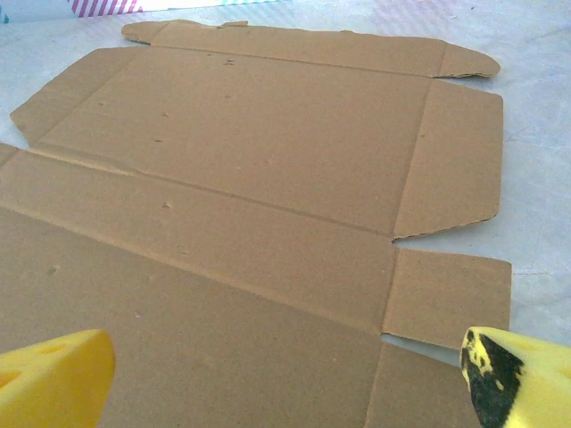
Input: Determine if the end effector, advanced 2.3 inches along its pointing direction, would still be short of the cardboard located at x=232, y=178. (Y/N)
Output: Y.
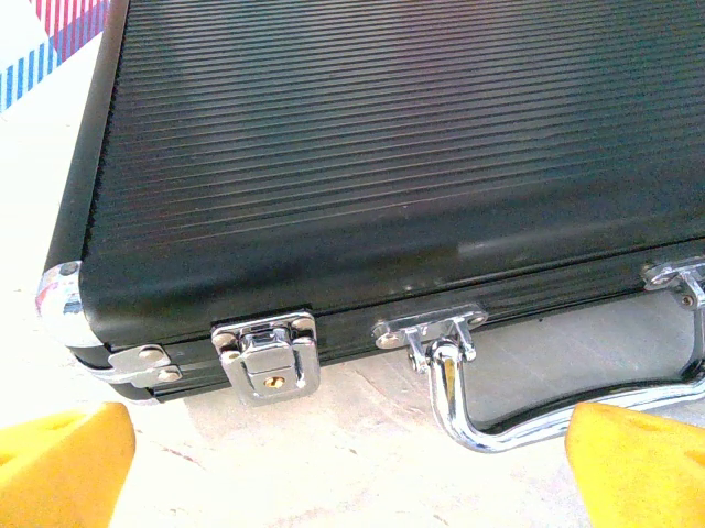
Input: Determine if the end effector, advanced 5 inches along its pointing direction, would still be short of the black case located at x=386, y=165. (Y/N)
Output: N.
